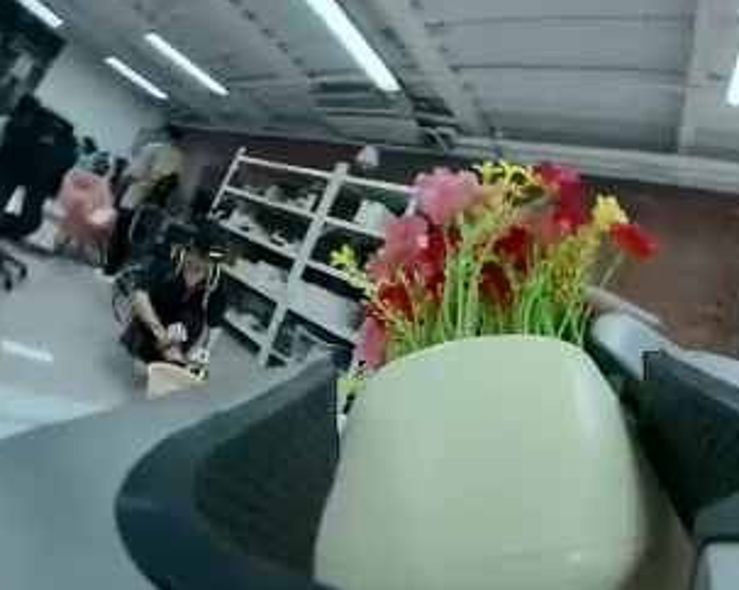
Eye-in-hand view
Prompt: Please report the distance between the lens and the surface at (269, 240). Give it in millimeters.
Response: 4113 millimeters

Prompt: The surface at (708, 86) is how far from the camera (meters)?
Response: 1.473 meters

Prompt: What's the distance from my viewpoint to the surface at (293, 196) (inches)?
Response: 170.1 inches

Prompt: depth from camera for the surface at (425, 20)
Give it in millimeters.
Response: 2247 millimeters

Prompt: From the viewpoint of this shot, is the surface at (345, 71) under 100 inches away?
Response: No

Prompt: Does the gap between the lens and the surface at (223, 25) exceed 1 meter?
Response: Yes

